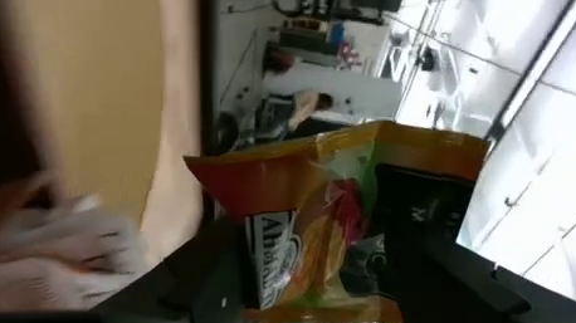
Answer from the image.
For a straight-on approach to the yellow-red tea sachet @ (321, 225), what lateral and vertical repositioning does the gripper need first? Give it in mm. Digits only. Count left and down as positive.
[+1, -6]
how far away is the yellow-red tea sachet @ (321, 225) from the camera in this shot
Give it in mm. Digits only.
99
